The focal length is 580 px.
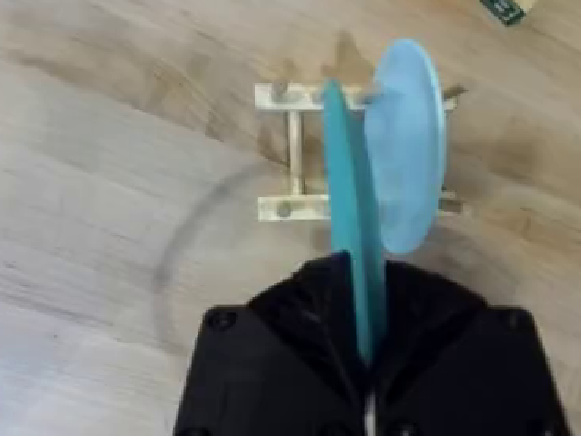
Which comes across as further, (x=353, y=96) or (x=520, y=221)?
(x=520, y=221)

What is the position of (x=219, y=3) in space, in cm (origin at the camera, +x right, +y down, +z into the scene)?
(-4.2, -13.1, 36.5)

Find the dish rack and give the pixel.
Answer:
(298, 156)

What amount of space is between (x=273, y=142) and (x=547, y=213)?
0.19m

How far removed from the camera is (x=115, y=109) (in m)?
0.37

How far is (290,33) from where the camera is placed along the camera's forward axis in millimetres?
368

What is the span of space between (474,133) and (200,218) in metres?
0.19

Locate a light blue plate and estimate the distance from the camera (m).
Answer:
[407,145], 0.300 m

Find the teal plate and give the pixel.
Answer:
(348, 194)

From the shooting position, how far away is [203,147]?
37.0 cm

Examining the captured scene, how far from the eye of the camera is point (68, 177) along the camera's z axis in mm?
367

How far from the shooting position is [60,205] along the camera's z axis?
36.8 cm

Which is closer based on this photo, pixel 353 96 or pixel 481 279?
pixel 353 96

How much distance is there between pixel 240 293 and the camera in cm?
37.6

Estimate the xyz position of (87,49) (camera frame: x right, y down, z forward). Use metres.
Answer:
(-0.119, -0.100, 0.363)

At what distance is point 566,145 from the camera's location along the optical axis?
0.38m

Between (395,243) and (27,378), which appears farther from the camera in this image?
(27,378)

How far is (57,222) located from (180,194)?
74mm

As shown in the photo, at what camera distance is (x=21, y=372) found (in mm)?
373

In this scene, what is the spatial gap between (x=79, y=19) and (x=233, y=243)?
0.526 ft
